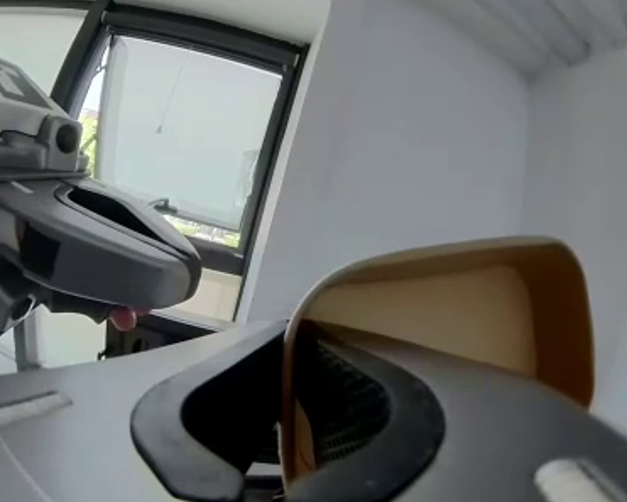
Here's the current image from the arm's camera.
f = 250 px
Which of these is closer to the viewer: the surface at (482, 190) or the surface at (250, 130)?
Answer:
The surface at (482, 190)
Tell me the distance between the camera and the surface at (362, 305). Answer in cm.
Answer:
12.6 centimeters
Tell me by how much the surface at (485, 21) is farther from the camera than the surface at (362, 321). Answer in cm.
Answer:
49.4 centimeters
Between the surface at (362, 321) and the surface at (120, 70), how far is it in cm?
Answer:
128.4 centimeters
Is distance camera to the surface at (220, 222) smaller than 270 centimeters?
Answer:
Yes
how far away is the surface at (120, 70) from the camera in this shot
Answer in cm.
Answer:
72.6 centimeters
